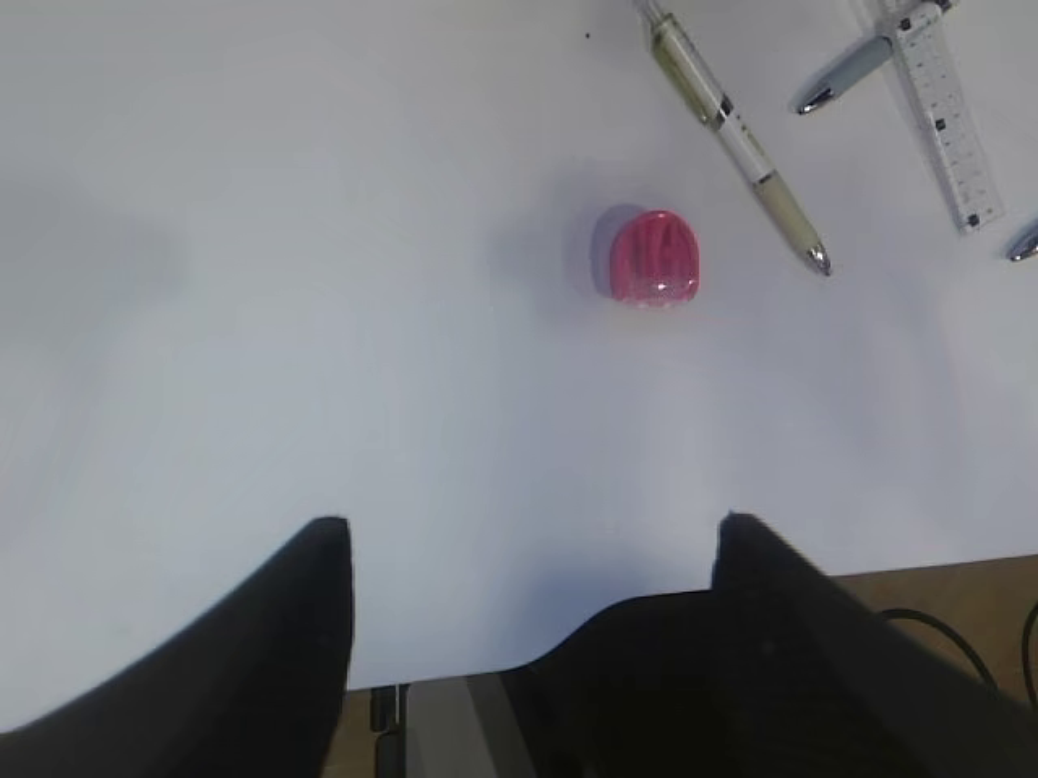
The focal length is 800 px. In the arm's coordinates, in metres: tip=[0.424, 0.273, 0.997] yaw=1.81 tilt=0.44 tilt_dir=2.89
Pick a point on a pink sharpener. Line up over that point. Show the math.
Pink sharpener: pixel (652, 258)
Going straight down, the gripper lands at: (414, 448)
Gap right in the picture ≈ 0.101 m
Gap up in the picture ≈ 0.082 m
Picture right, in the arm's axes = (cos(yaw), sin(yaw)) = (cos(1.81), sin(1.81)) = (-0.237, 0.972)
Picture up, in the arm's axes = (-sin(yaw), cos(yaw)) = (-0.972, -0.237)
Move = gap right * picture right + gap up * picture up = 0.101 * (-0.237, 0.972) + 0.082 * (-0.972, -0.237) = (-0.104, 0.079) m
New position = tip + move = (0.424, 0.273) + (-0.104, 0.079) = (0.320, 0.352) m
Distance to move = sqrt((-0.104)^2 + 0.079^2) = 0.131 m
Already lined up (within 0.02 m)? 0.131 >= 0.02, so no
